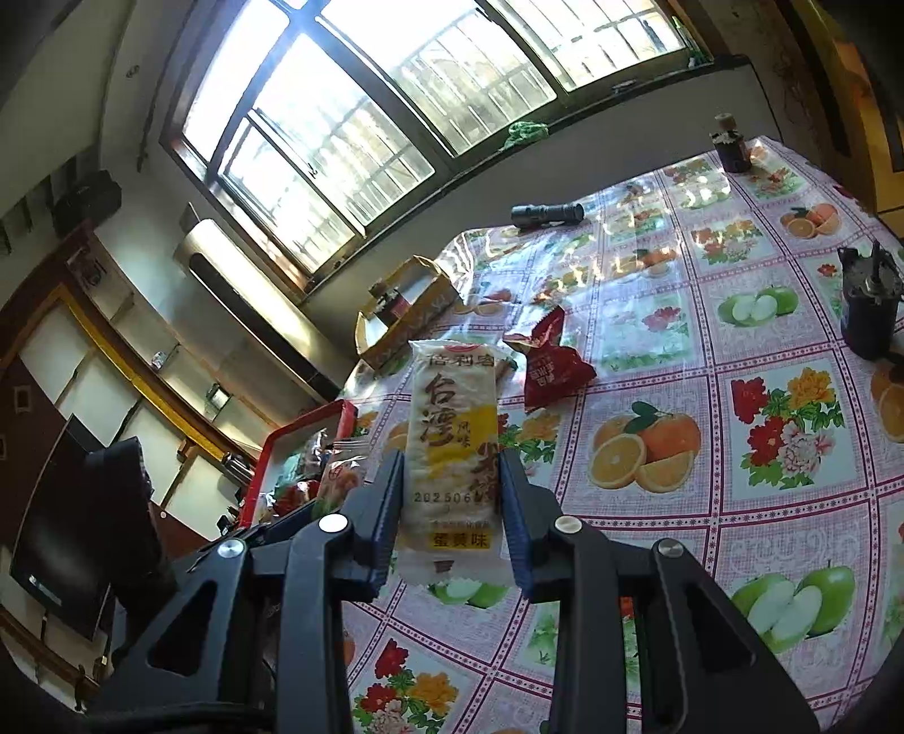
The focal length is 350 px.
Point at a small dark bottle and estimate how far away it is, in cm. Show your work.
Location: (390, 306)
Opposite edges: (374, 313), (398, 289)
Size in the image = sqrt((398 - 374)**2 + (313 - 289)**2) = 34 px
Physical size ~ 5.7 cm
Depth = focal length * physical size / size in the image = 350 * 5.7 / 34 = 58.7 cm
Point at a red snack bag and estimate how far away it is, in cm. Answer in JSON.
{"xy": [557, 370], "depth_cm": 30.5}
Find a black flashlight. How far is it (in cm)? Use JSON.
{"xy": [529, 215], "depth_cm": 60.5}
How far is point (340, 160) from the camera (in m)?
1.547
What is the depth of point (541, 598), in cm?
6.3
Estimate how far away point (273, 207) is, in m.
1.869
